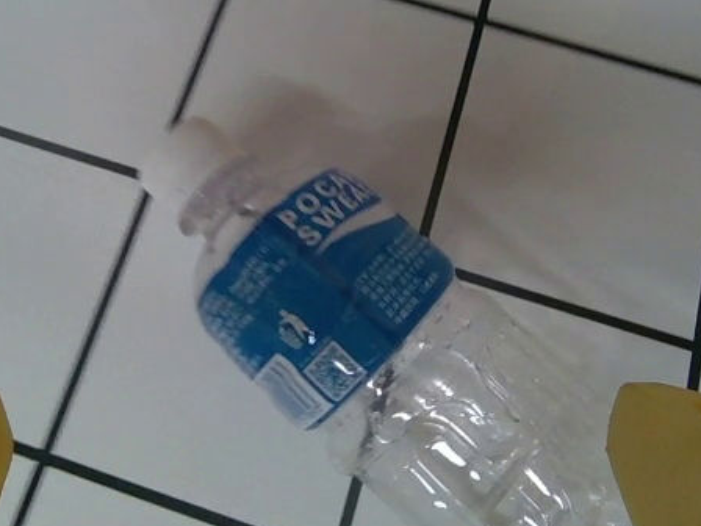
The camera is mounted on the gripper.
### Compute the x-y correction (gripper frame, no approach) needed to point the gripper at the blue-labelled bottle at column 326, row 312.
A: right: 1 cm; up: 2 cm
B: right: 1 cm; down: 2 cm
B

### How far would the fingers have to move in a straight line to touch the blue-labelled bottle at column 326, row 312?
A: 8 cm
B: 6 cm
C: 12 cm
B

